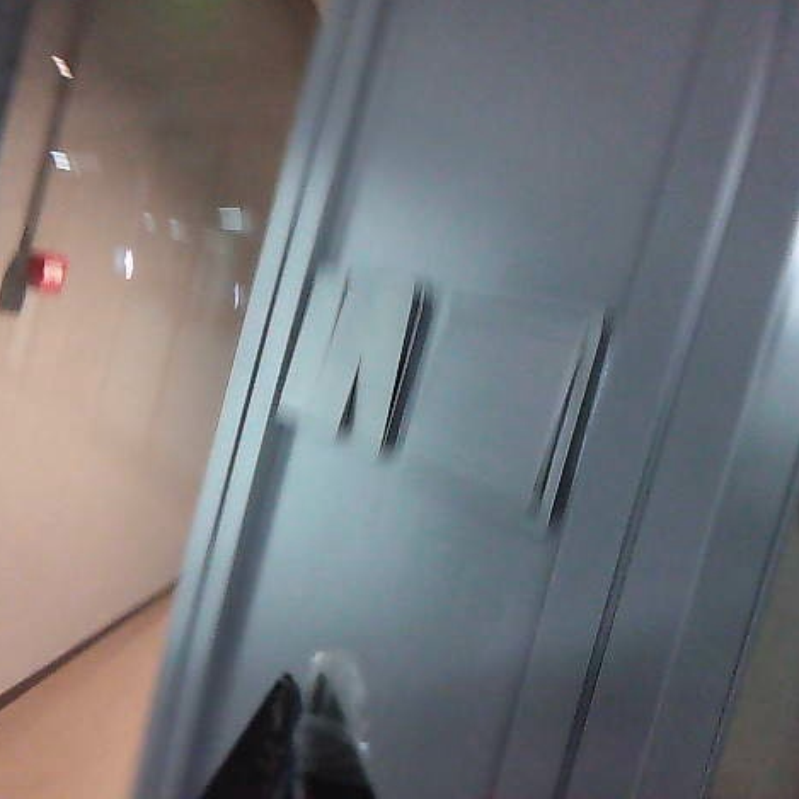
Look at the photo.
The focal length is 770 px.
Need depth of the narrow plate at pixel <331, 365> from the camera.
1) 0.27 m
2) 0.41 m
2
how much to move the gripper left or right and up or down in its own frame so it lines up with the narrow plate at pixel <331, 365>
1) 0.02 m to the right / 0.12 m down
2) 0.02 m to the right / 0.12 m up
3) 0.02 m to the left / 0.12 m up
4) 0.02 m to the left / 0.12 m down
4
